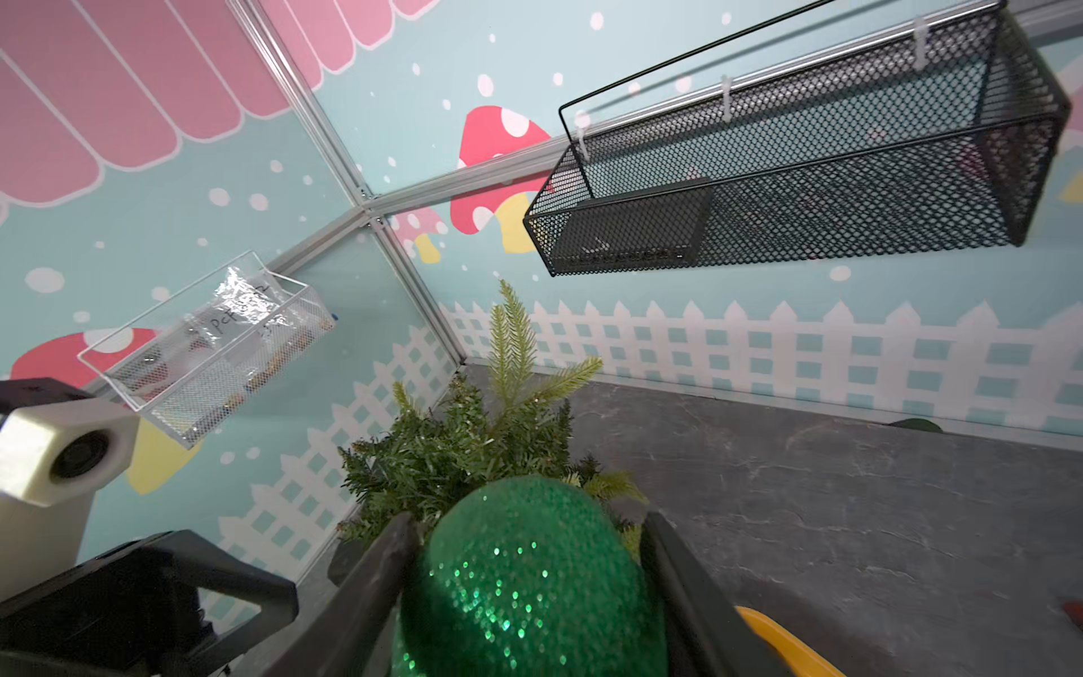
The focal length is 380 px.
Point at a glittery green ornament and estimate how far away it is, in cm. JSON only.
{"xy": [528, 596], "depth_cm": 6.6}
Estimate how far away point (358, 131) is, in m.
0.725
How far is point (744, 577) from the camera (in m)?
0.440
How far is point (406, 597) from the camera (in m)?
0.074
